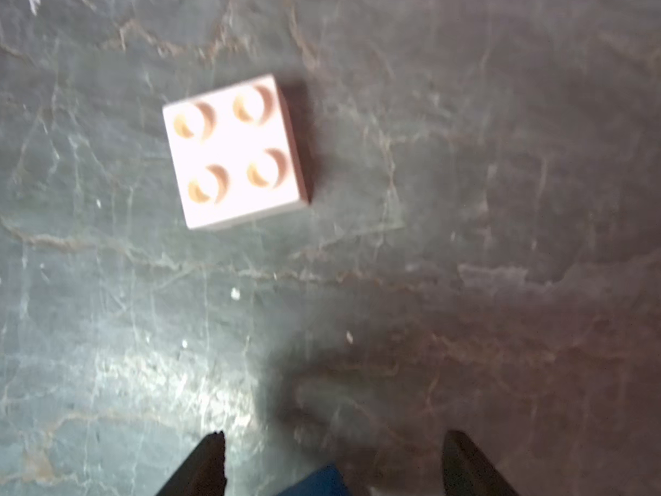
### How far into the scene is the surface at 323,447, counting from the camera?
About 11.6cm.

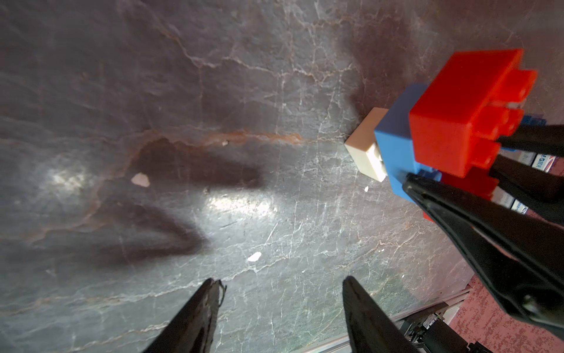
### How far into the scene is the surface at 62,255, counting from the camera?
About 8.0cm.

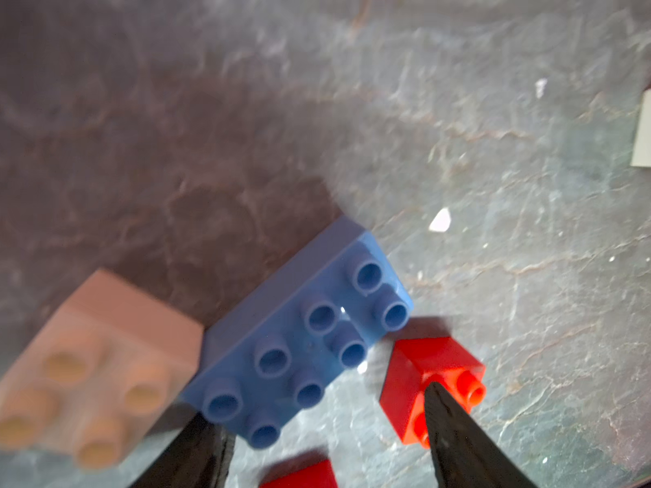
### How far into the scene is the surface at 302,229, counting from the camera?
About 8.8cm.

